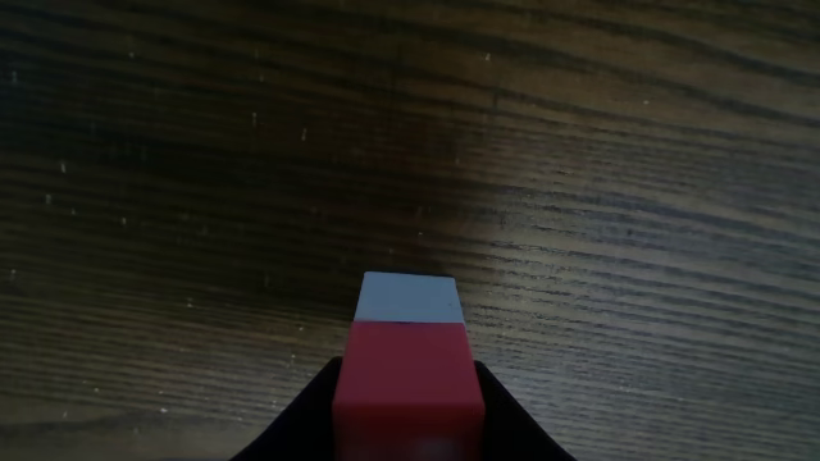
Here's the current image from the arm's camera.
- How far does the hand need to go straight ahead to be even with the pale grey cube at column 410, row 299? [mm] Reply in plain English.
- Roughly 16 mm.
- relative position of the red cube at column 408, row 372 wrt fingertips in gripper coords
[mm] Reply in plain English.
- Shift 2 mm to the right, 16 mm up and 12 mm back.
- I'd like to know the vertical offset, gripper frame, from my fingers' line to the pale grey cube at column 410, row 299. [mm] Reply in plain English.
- I'd say 13 mm up.
